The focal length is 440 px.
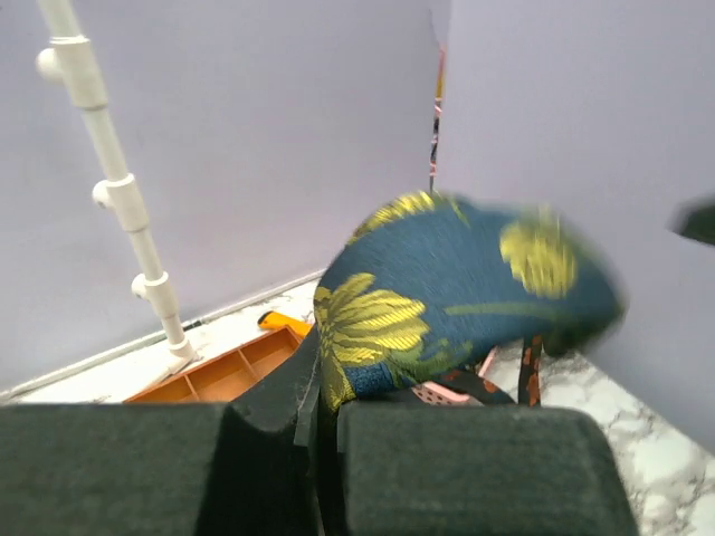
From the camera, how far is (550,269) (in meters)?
0.092

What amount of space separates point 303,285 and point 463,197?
14.42 inches

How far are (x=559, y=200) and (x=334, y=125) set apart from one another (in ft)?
1.288

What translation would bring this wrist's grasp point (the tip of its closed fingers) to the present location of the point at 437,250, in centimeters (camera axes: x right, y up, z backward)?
(2.3, 2.4, 5.7)

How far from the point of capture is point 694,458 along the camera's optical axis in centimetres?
58.2

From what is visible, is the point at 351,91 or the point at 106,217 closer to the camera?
the point at 106,217

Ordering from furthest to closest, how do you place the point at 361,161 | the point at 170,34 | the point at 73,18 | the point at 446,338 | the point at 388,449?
the point at 361,161 > the point at 170,34 > the point at 73,18 > the point at 446,338 > the point at 388,449

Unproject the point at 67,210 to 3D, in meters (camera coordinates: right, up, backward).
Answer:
(-0.404, 0.087, -0.596)

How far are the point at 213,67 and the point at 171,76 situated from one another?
0.193 ft

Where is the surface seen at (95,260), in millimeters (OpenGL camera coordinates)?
(-399, 19, -653)

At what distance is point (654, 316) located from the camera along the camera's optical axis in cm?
62.8

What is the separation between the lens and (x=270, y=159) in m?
0.725

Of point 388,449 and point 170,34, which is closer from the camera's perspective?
point 388,449

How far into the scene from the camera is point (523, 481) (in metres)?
0.031

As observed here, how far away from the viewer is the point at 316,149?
76.1 centimetres

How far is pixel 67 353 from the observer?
70.2 centimetres

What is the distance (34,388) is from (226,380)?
12.04 inches

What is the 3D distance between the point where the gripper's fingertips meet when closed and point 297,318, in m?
0.654

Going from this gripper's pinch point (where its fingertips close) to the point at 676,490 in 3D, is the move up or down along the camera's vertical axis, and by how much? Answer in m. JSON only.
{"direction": "down", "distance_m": 0.257}

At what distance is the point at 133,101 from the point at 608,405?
0.796m

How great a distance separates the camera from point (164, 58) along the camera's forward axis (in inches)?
22.31

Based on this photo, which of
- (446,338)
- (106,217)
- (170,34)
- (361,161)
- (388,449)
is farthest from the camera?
(361,161)

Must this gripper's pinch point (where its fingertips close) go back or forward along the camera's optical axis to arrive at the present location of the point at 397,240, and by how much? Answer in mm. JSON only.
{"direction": "back", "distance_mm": 53}

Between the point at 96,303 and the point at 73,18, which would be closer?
the point at 73,18

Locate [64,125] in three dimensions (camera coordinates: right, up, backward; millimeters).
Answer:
(-373, 186, -544)

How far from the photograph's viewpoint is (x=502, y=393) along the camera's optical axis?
1.880ft
